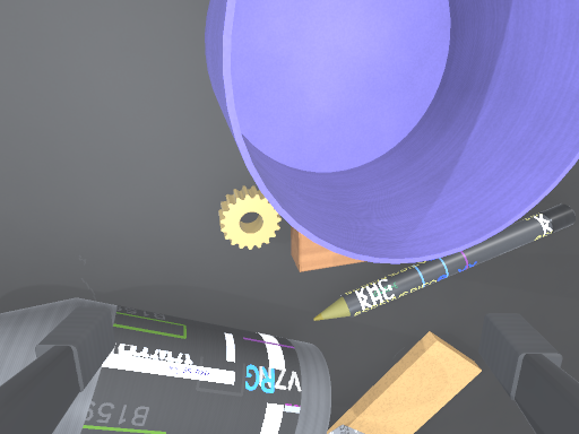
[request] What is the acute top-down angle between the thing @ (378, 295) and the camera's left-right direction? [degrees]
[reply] around 17°
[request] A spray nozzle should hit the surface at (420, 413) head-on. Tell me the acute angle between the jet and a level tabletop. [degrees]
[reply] around 90°
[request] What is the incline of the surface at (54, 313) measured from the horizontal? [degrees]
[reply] around 87°
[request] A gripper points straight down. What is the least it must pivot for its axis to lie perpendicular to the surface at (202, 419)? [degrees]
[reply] around 25°
